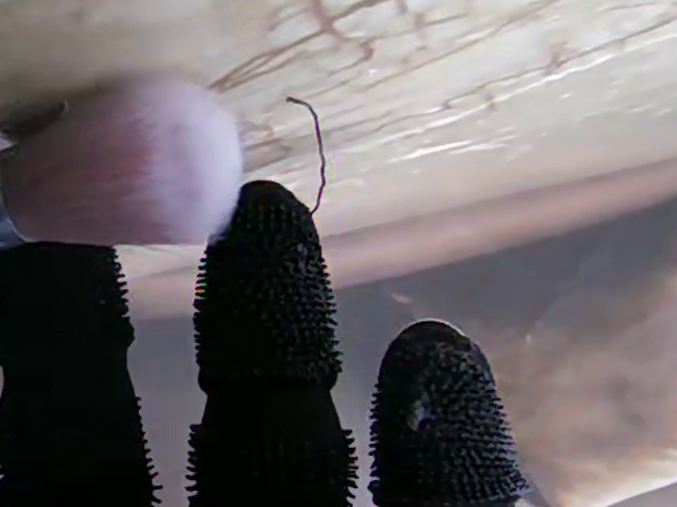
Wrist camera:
Prompt: What's the distance from my viewpoint to pixel (151, 370)?
[A] 95cm
[B] 66cm
[C] 33cm
[D] 47cm
Response: D

Prompt: What distance separates pixel (10, 136) from the camera?
[A] 9cm
[B] 15cm
[C] 51cm
[D] 28cm
Response: A

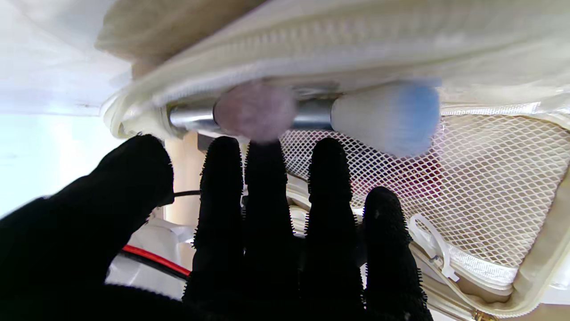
Prompt: What's the distance from my viewpoint to pixel (547, 178)?
[A] 7cm
[B] 22cm
[C] 13cm
Response: C

Prompt: What distance separates pixel (557, 217) from the camera?
[A] 37cm
[B] 22cm
[C] 7cm
[D] 13cm
Response: D

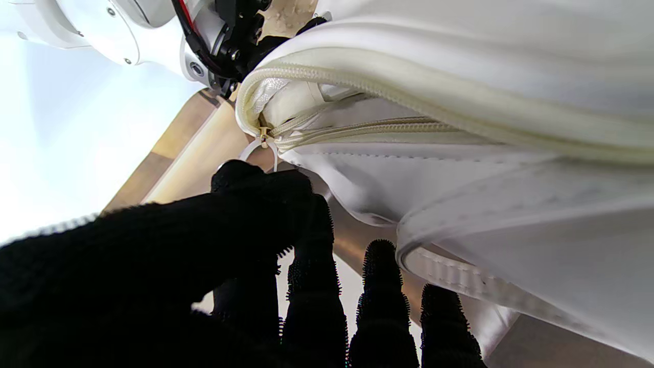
Prompt: What's the distance from my viewpoint to pixel (174, 127)?
[A] 58cm
[B] 102cm
Response: B

Prompt: What distance separates pixel (195, 130) from the camera?
[A] 57cm
[B] 104cm
[C] 190cm
[D] 347cm
Response: B

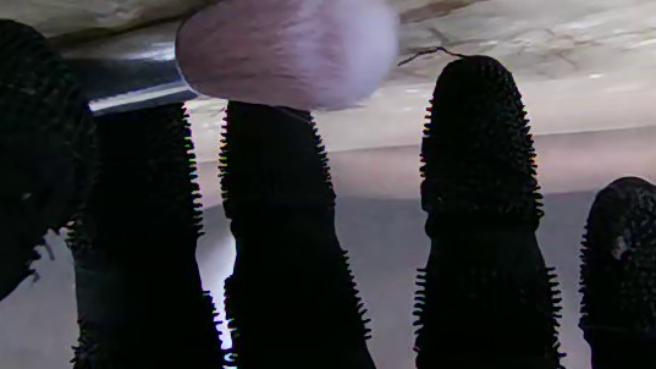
Prompt: What's the distance from my viewpoint to pixel (595, 166)?
[A] 37cm
[B] 21cm
Response: A

Prompt: What distance separates pixel (55, 273) from the camera?
[A] 45cm
[B] 7cm
[C] 24cm
[D] 13cm
Response: A

